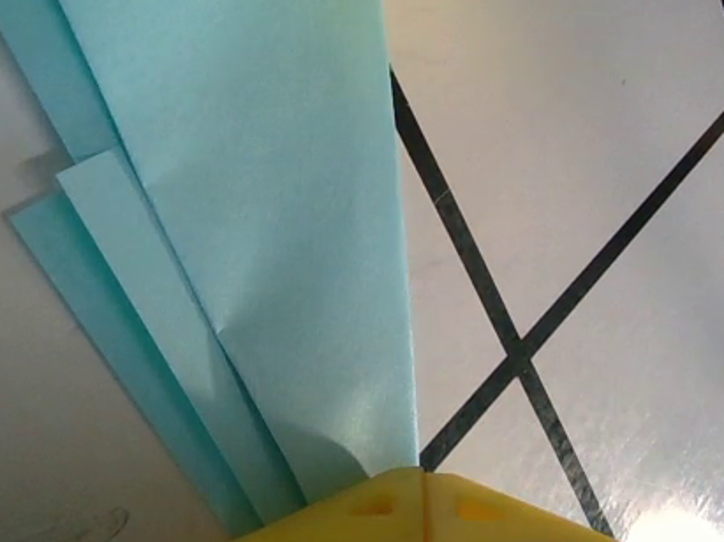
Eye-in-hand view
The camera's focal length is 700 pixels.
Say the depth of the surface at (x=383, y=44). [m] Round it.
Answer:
0.09
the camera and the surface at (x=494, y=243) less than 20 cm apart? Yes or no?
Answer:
yes
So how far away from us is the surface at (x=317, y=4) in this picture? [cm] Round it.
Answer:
9
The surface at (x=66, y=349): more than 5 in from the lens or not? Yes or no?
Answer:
no
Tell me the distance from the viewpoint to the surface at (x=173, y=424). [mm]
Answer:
78
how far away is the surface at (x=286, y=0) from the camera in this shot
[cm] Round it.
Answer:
8
